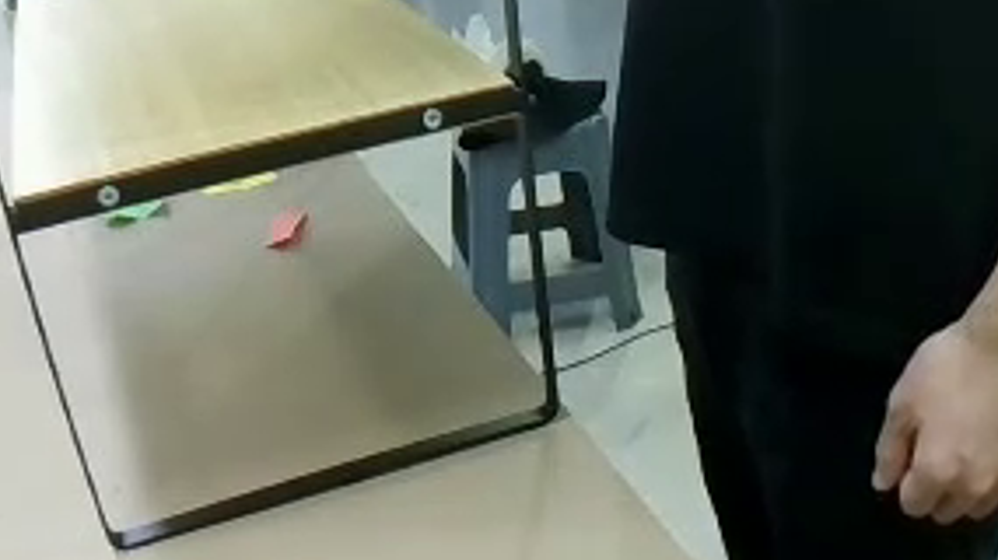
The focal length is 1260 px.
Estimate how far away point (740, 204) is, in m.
0.700
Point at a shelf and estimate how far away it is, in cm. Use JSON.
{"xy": [222, 61], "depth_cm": 58.0}
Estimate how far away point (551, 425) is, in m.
0.577
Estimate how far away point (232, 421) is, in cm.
60.0
